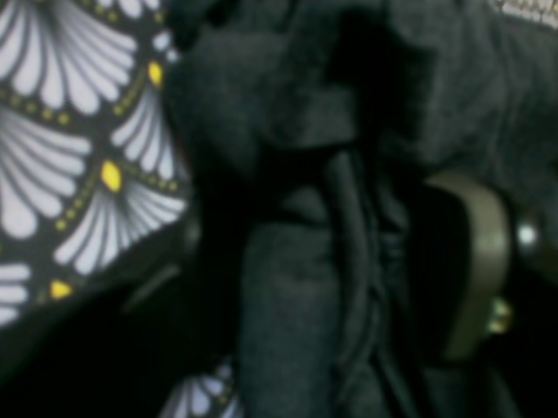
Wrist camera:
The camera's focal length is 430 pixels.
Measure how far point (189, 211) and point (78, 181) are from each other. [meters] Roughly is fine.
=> 0.02 meters.
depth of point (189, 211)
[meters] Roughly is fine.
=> 0.09 meters.
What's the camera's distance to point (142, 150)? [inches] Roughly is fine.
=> 4 inches.
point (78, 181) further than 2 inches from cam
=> Yes.
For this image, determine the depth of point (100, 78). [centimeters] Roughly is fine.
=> 9 centimeters.
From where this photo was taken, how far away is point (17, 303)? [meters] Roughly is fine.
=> 0.08 meters.
